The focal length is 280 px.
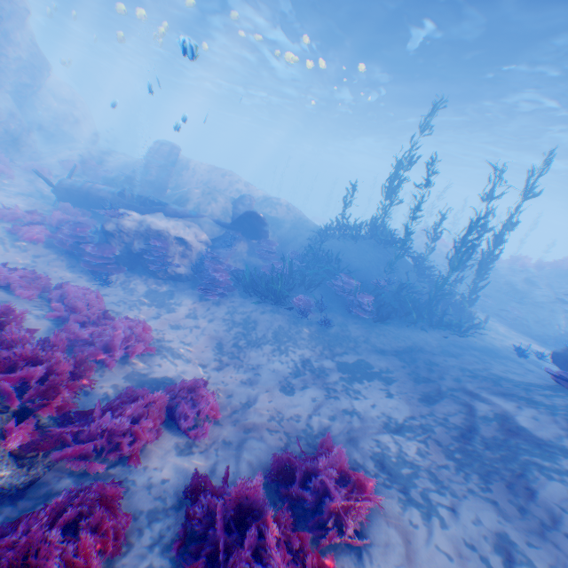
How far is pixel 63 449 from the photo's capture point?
3.73 m

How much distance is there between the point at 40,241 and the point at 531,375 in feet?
54.9

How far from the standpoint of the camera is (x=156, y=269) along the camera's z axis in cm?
1086

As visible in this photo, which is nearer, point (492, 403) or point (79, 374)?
point (79, 374)

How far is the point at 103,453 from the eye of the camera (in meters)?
4.05

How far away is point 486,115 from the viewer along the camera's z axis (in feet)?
71.8

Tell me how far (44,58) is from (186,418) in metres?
28.6

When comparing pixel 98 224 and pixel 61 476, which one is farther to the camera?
pixel 98 224

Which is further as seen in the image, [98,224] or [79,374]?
[98,224]

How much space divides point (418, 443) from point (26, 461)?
5.99 metres

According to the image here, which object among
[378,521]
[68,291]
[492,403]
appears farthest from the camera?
[68,291]

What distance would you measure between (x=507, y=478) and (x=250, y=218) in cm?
1192

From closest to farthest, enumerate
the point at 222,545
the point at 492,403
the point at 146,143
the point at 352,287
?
the point at 222,545 → the point at 492,403 → the point at 352,287 → the point at 146,143

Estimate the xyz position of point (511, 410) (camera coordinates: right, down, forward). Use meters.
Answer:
(4.60, 2.55, 5.73)

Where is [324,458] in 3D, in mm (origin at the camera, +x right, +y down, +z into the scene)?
(597, 2576, 4195)

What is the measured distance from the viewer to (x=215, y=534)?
296 cm

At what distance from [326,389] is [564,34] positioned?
17.9 m

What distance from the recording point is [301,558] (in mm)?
2979

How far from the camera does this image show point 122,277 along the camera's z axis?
11.1 m

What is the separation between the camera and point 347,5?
47.6ft

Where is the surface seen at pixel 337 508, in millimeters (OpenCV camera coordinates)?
(706, 2958, 3734)

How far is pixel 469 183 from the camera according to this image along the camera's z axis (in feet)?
161

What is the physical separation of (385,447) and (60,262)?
39.0 ft
